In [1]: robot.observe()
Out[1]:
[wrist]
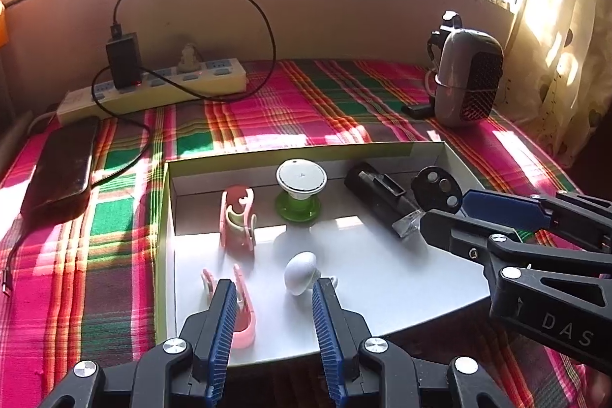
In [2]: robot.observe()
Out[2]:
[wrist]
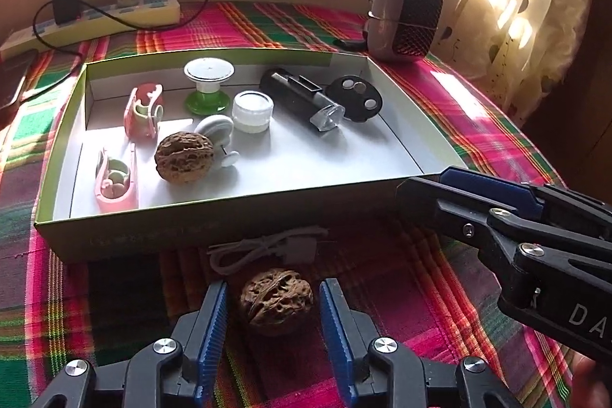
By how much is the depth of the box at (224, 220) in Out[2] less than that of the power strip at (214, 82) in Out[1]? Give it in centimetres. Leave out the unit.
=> 21.7
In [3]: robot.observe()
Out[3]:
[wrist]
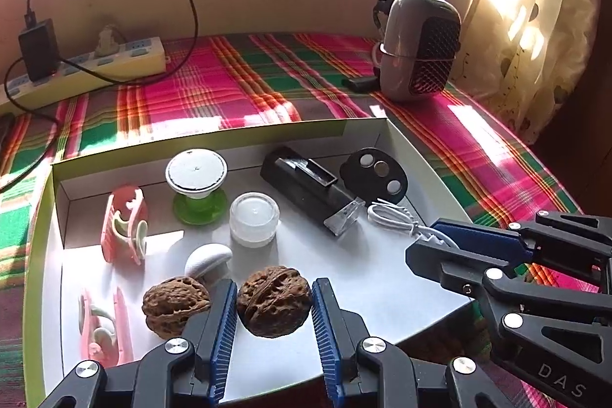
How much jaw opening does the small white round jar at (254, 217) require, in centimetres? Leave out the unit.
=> 2.7
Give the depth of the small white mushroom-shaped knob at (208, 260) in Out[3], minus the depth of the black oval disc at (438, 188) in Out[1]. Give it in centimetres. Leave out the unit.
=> -8.2
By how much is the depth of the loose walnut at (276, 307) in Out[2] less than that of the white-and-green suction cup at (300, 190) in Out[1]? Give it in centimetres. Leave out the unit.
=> 8.5
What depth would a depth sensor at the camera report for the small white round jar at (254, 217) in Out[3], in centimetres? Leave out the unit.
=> 16.2
